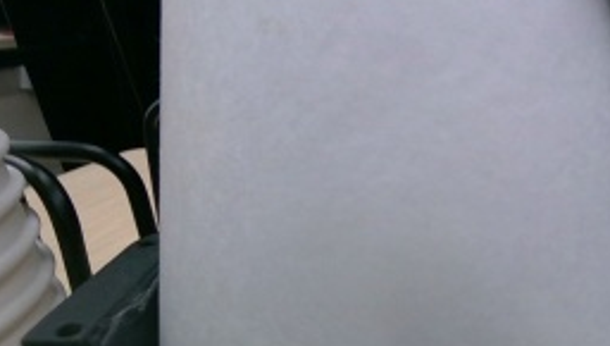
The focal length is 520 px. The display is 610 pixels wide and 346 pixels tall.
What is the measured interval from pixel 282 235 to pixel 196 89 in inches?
0.82

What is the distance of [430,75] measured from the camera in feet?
0.172

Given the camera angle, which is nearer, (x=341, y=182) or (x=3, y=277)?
(x=341, y=182)

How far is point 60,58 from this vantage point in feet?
4.854

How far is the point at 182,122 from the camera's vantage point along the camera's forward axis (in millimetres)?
66

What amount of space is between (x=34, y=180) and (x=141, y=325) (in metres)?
0.107

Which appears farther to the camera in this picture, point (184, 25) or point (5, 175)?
point (5, 175)

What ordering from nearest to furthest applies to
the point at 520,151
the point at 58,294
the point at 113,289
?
the point at 520,151 < the point at 113,289 < the point at 58,294

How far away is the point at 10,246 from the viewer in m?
0.140

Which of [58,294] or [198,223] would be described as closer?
[198,223]

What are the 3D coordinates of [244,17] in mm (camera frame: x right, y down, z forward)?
(-6, -17, 60)

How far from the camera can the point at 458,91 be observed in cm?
5.2

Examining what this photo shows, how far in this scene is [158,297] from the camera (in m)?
0.075

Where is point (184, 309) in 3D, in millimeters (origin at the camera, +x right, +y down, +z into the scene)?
(-14, 17, 63)

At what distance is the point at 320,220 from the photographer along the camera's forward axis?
54 millimetres

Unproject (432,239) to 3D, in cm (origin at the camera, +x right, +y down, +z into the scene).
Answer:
(1.3, 0.7, 5.1)

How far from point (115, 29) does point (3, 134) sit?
143.4 centimetres

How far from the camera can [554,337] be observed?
0.163 ft

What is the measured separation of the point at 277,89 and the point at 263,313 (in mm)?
24

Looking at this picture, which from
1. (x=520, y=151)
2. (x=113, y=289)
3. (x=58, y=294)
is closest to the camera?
(x=520, y=151)

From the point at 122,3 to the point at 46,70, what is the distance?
0.271 metres

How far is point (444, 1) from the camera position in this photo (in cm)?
5.2
